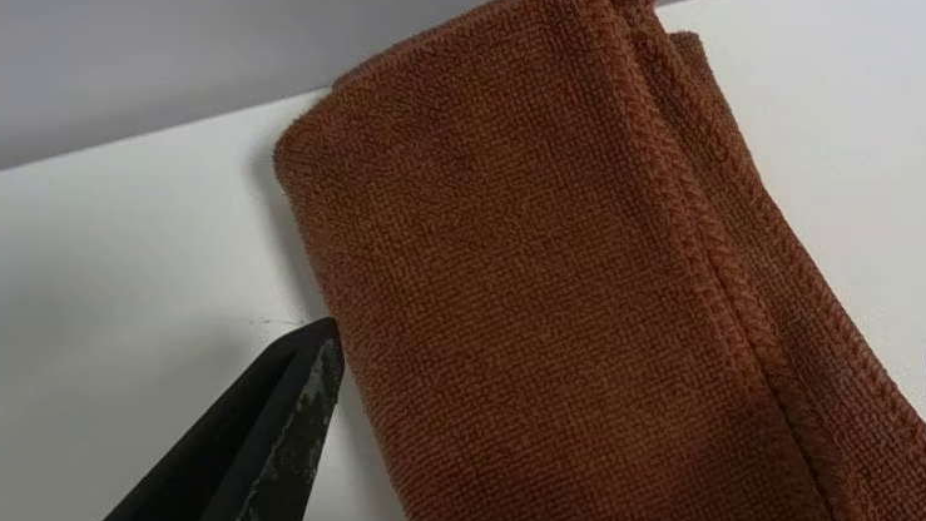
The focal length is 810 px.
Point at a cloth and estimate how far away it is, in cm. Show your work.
Position in the image: (696, 510)
Edge pixels: (404, 504), (852, 323)
Apparent size = sqrt((852 - 404)^2 + (504 - 323)^2) = 483 px
True size ≈ 9.3 cm
Distance = focal length * true size / apparent size = 810 * 9.3 / 483 = 15.6 cm
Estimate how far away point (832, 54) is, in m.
0.219
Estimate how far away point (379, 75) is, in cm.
16.4
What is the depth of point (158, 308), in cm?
18.0
